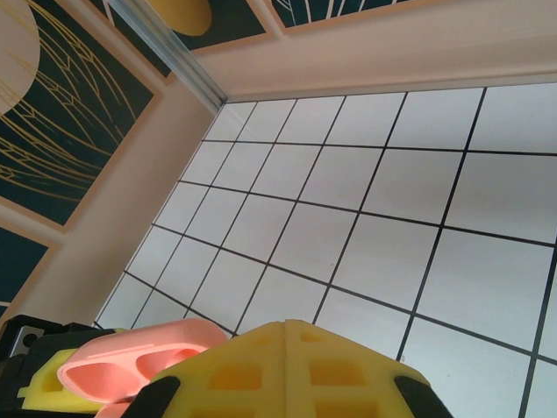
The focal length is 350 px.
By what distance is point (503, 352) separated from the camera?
29.2 cm

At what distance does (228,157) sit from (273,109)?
121 millimetres

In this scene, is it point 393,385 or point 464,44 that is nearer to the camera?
point 393,385

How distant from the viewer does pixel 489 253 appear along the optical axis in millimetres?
336

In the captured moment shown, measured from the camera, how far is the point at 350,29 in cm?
48.8

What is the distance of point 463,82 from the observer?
452 mm

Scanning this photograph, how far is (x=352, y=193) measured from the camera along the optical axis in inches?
18.03

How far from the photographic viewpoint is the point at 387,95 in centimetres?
51.2

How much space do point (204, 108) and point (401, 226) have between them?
0.565 metres

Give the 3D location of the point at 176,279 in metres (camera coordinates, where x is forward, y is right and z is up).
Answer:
(0.553, -0.163, -0.113)

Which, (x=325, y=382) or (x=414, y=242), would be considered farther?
(x=414, y=242)

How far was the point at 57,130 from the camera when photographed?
588 millimetres

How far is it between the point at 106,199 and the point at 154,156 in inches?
5.15

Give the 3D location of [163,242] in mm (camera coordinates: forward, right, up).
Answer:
(621, -206, -60)

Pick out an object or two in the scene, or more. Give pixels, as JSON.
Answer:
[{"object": "case lid", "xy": [129, 359]}]

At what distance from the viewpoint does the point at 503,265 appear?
1.064 feet

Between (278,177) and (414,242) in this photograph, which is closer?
(414,242)

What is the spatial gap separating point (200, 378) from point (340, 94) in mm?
564
